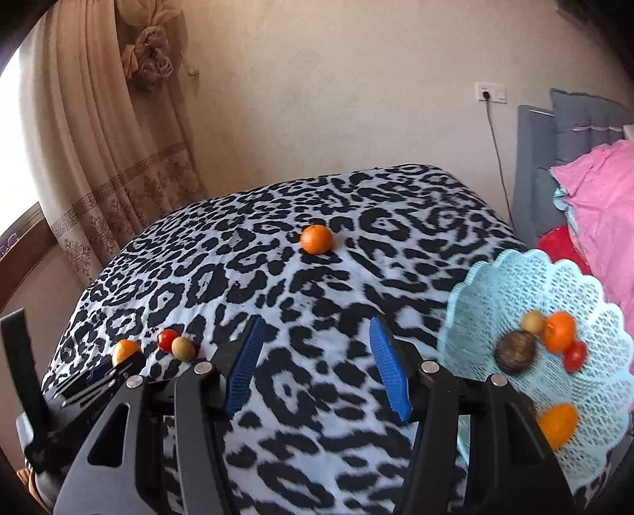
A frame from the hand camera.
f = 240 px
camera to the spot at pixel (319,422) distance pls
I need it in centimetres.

15.6 centimetres

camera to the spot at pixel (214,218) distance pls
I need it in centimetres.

45.2 centimetres

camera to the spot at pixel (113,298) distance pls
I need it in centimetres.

31.9 centimetres

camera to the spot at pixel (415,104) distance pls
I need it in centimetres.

84.3 centimetres

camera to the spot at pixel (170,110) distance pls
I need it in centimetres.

91.1 centimetres

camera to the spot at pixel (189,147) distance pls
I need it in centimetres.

109.9 centimetres

